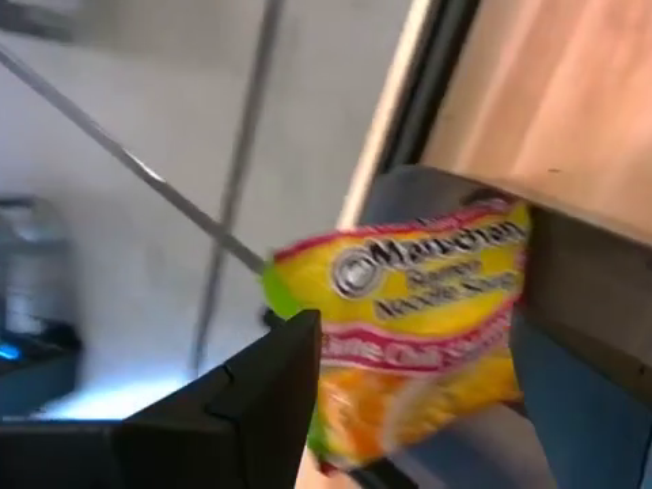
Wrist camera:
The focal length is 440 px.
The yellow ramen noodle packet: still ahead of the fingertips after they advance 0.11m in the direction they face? no
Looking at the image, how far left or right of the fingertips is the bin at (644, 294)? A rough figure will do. right by 0.12m
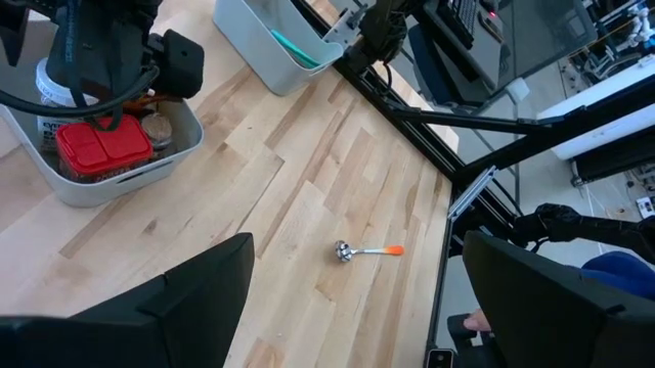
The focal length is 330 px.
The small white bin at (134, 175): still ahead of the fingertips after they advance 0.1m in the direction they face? yes
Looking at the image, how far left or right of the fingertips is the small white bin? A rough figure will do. left by 0.20m
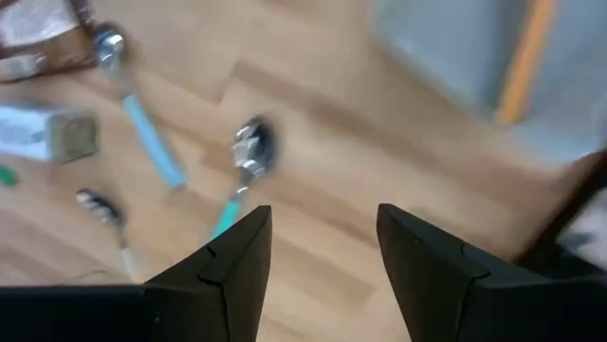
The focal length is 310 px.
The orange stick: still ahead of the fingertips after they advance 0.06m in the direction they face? yes
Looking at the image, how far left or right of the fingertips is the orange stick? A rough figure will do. right by 0.13m
